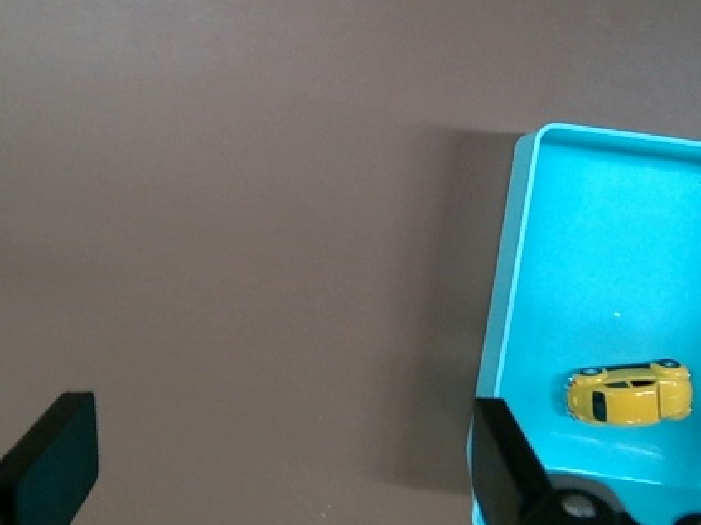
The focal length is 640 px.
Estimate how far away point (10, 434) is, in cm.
61.4
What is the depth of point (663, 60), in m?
0.549
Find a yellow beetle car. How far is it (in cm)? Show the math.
Location: (635, 394)
Endpoints: (567, 402), (692, 388)
Size in pixels = sqrt((692 - 567)^2 + (402 - 388)^2) = 126 px
Physical size: about 10.5 cm
Distance from the camera = focal length * physical size / size in pixels = 640 * 10.5 / 126 = 53.3 cm
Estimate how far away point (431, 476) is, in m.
0.592
